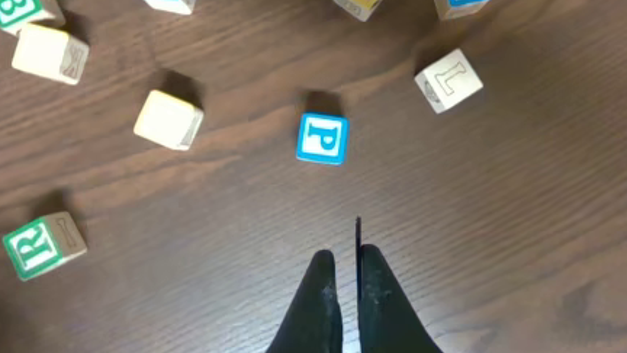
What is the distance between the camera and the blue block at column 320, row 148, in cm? 30.4 centimeters
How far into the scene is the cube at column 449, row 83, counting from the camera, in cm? 31.3 centimeters
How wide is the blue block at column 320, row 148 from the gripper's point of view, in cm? 3.1 centimeters
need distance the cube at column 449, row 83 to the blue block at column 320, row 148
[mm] 96 millimeters
